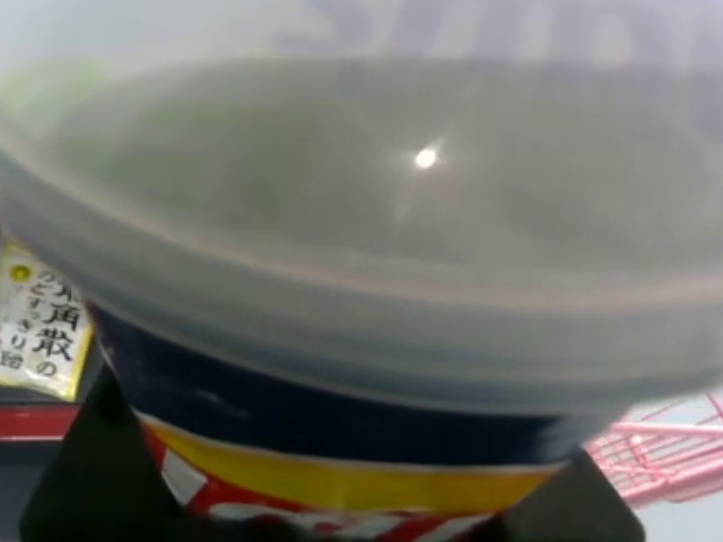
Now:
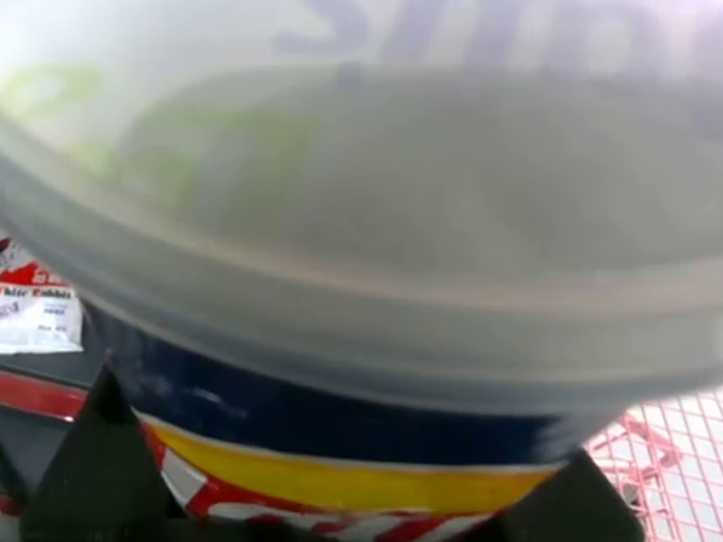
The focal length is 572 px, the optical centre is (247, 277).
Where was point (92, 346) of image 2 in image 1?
out of view
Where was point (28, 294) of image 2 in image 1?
out of view
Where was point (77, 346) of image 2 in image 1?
out of view
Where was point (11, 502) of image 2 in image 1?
out of view
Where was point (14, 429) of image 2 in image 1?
out of view
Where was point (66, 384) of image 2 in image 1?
out of view
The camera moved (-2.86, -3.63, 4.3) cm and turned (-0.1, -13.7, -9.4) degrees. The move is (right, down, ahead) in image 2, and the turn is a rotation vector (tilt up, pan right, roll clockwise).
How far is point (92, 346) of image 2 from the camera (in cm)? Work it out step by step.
Same point in image 1: out of view, so can't triangulate
Estimated depth ≈ 64.9 cm
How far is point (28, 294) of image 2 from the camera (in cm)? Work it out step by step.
Same point in image 1: out of view, so can't triangulate
Estimated depth ≈ 64.9 cm
